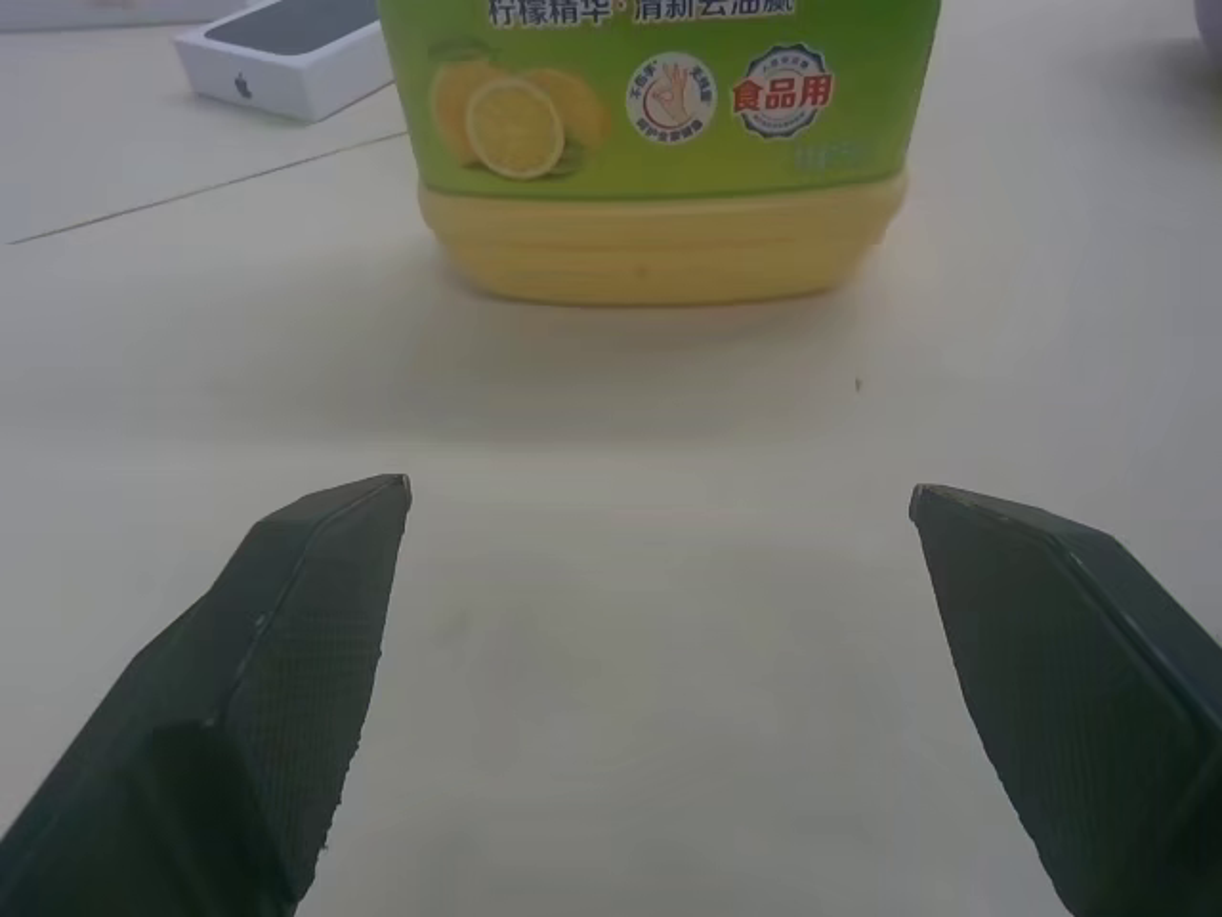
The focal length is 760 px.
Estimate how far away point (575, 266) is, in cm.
20.6
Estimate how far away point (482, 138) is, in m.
0.18
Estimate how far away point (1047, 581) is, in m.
0.07
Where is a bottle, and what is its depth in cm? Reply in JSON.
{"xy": [621, 151], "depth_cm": 18.4}
